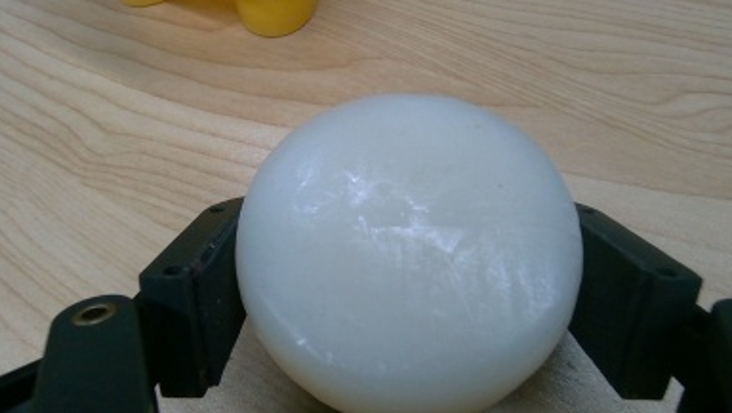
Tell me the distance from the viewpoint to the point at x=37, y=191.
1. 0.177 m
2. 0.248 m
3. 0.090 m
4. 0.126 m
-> 4
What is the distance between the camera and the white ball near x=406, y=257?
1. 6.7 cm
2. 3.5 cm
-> 1
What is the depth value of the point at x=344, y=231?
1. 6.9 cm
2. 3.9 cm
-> 1
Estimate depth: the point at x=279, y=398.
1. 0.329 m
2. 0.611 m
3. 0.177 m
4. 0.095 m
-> 4
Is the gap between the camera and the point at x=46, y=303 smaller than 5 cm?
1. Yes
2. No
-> 2
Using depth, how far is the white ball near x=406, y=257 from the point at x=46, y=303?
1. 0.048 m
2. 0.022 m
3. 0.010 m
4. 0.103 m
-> 4
